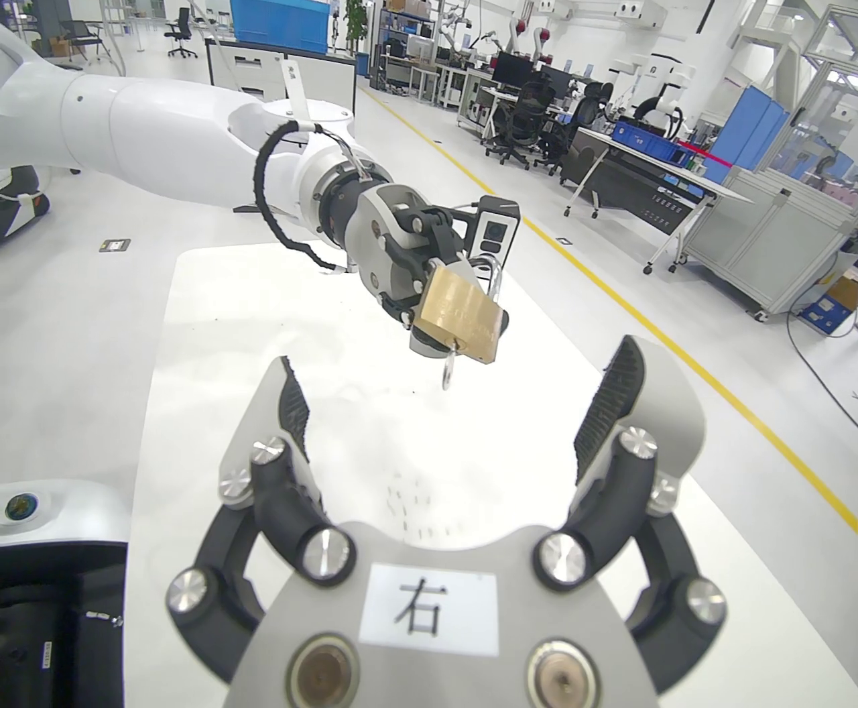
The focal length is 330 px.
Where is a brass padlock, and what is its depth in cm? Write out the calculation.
Position in the image: (454, 310)
Edge pixels: (445, 346), (479, 286)
Span in the image = √((479 - 445)² + (346 - 286)²) = 69 px
Physical span ≈ 3.5 cm
Distance from the camera = focal length × physical span / span in the image = 330 × 3.5 / 69 = 16.7 cm
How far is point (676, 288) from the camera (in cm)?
255.1
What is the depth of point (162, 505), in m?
0.289
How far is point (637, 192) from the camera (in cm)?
285.2
